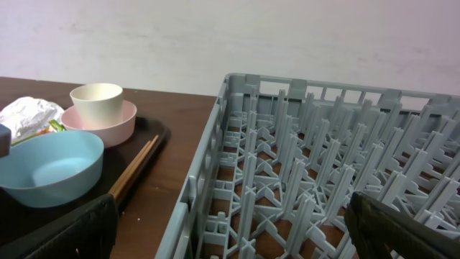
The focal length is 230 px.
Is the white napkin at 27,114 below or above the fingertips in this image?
Above
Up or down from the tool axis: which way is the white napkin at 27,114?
down
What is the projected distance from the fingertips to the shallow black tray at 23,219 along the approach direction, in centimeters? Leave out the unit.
12.3
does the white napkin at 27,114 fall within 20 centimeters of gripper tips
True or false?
False
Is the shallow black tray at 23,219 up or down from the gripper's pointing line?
down
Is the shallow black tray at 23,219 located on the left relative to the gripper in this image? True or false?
True
